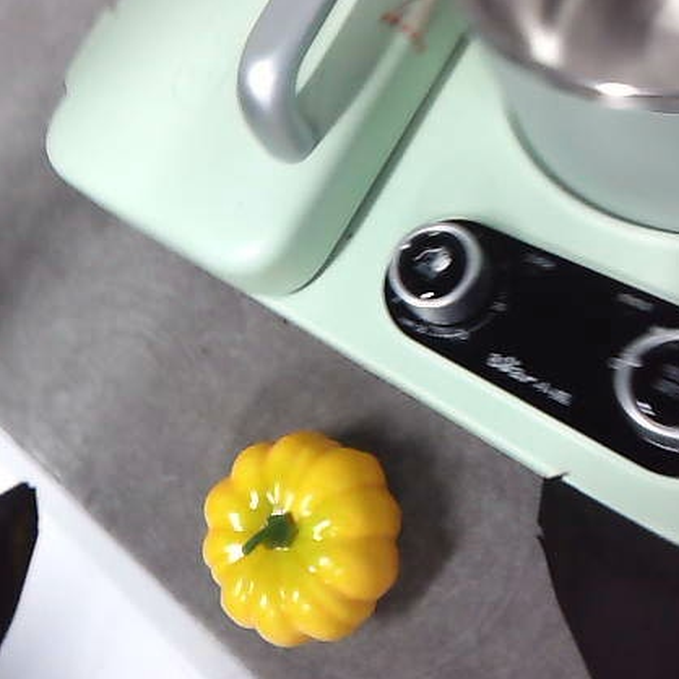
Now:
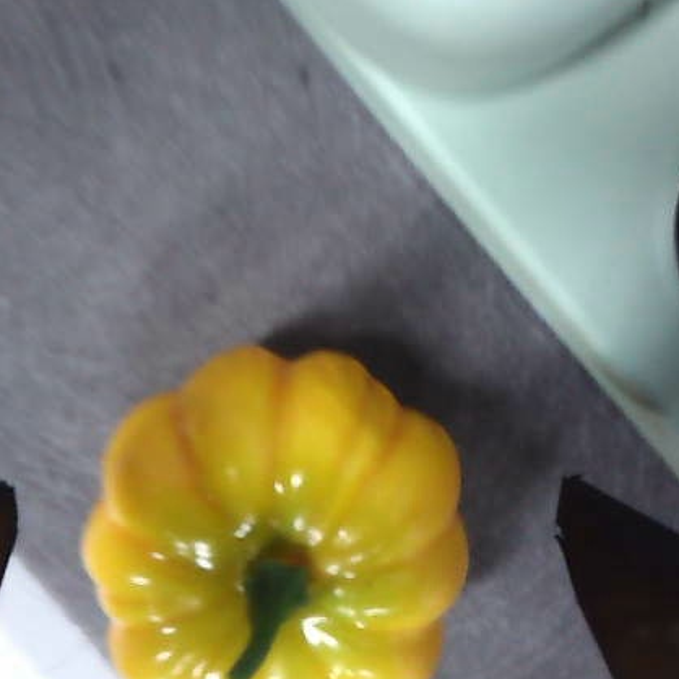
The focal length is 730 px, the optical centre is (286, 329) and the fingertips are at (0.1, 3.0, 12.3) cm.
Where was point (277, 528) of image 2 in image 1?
[271, 502]
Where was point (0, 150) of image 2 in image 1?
[164, 404]
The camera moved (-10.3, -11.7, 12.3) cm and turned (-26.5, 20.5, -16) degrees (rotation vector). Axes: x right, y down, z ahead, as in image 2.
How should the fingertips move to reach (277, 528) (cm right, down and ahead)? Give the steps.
Same point in image 1: (271, 502)
Lens distortion: small
Corrected for the turn = (271, 502) rotated by (26.5, -20.5, 16) degrees = (-8, 107)
Disparity in y = 107 − 528 = -421 px
Pixels from centre = 107 − 329 = -222 px
Depth = (focal length × move down − pixels from centre × move ahead) / disparity = (730 × (-11.7) − (-222) × 12.3) / (-421) = (-8541 − (-2730.6)) / (-421) = -5810.4 / (-421) = 13.8 cm
Right of the camera = (x − centre x) × depth / focal length = (277 − 286) × 13.8 / 730 = -0.2 cm
Down from the camera = (y − centre y) × depth / focal length = (528 − 329) × 13.8 / 730 = 3.8 cm
From the fingertips = (right, down, depth) − fingertips = (-0.2, 3.8, 13.8) − (0.1, 3.0, 12.3) = (-0.3, 0.8, 1.5) cm
Between the fingers? maybe
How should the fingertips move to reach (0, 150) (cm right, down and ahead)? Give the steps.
Same point in image 1: (164, 404)
Lens distortion: small
Corrected for the turn = (164, 404) rotated by (26.5, -20.5, 16) degrees = (-126, -51)
Disparity in y = -51 − 150 = -201 px
Pixels from centre = -51 − 329 = -380 px
Depth = (focal length × move down − pixels from centre × move ahead) / disparity = (730 × (-11.7) − (-380) × 12.3) / (-201) = (-8541 − (-4674)) / (-201) = -3867 / (-201) = 19.2 cm
Right of the camera = (x − centre x) × depth / focal length = (0 − 286) × 19.2 / 730 = -7.5 cm
Down from the camera = (y − centre y) × depth / focal length = (150 − 329) × 19.2 / 730 = -4.7 cm
From the fingertips = (right, down, depth) − fingertips = (-7.5, -4.7, 19.2) − (0.1, 3.0, 12.3) = (-7.6, -7.7, 6.9) cm
Between the fingers? no
